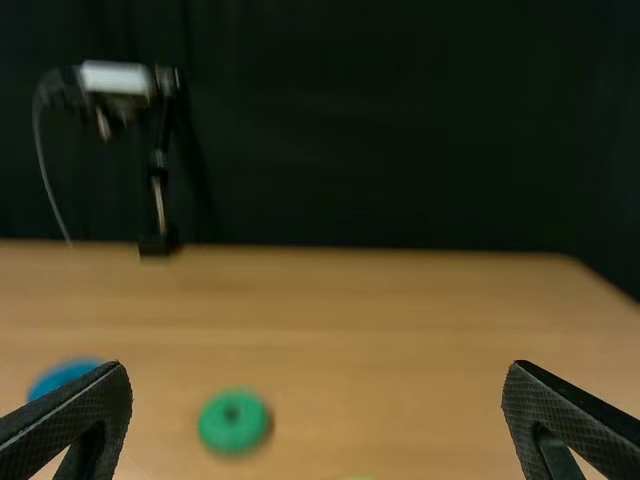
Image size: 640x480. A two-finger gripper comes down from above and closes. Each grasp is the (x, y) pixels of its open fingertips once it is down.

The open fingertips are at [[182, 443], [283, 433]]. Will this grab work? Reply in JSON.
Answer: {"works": true}

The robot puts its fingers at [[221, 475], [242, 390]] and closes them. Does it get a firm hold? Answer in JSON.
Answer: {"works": true}

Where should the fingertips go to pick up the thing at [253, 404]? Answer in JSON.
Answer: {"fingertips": [[186, 436], [279, 420]]}

